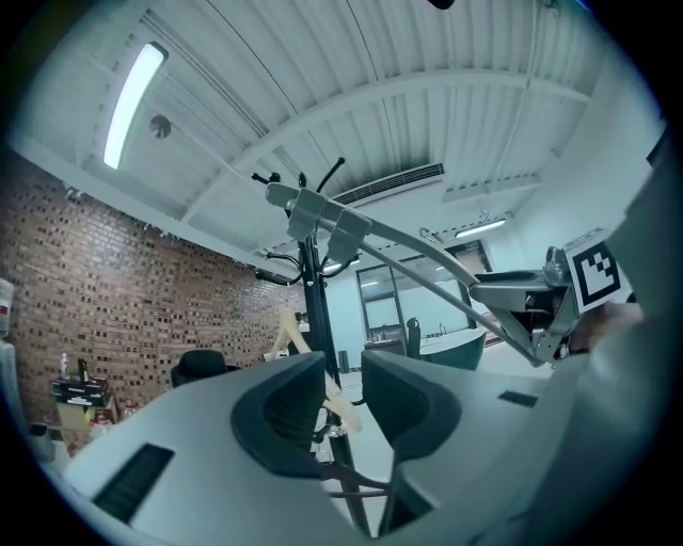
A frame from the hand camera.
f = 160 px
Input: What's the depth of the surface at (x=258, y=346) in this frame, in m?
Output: About 3.35m
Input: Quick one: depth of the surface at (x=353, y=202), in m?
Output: About 2.40m
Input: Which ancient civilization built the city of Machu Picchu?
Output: The Inca
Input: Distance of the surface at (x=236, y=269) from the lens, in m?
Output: About 3.31m
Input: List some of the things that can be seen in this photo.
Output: Brick wall, ceiling lights, black hooked stand, gripper jaws, black chair, black-and-white square marker
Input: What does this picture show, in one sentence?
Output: It shows a gripper's view of a black stand with hooks in a room with a brick wall and a white ceiling.
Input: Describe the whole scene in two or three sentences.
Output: A wide, fisheye view shows a room with a brick wall on the left and a white, ribbed ceiling with bright lights. A black stand with curved hooks rises in the middle, with gray gripper parts in front of it. Glass-paned windows or doors are visible in the background.
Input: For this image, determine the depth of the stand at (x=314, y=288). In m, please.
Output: About 0.45m
